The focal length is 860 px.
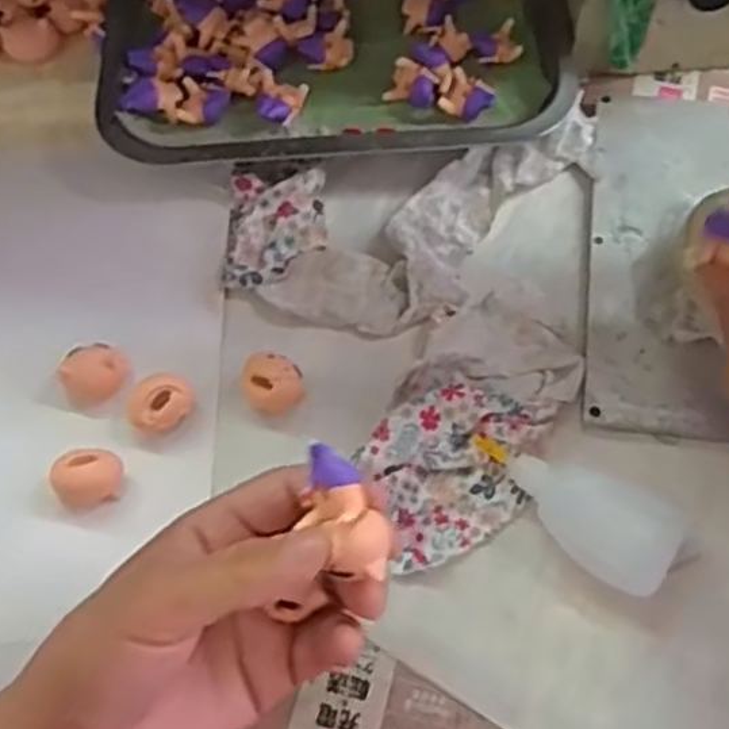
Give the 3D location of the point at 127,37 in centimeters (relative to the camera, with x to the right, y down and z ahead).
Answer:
(-13.3, -18.7, 49.3)

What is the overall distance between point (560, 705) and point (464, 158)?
280mm

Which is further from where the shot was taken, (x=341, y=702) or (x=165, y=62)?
(x=165, y=62)

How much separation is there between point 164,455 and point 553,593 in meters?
0.196

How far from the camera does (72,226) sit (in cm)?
48.0

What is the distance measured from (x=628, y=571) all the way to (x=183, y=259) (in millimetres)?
274

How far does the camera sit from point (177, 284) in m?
0.465

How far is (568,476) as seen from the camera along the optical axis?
1.256 ft

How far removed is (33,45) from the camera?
510 mm

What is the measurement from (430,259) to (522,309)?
0.054 meters

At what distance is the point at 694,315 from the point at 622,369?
4.5 cm

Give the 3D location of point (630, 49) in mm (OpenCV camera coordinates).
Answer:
(153, -181, 467)

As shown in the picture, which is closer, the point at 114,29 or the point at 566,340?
the point at 566,340

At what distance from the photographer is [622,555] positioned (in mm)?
372

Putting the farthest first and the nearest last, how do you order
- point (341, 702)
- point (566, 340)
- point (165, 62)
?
point (165, 62)
point (566, 340)
point (341, 702)

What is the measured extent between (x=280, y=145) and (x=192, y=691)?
27.0 centimetres

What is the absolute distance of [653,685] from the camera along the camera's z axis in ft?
1.226

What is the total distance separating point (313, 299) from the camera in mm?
445

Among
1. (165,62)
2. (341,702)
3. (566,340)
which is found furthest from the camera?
(165,62)

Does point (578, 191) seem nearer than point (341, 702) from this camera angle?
No

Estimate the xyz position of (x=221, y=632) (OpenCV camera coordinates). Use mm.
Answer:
(-50, 96, 328)

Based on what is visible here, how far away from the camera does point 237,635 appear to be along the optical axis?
32.9cm

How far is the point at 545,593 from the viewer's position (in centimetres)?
39.3
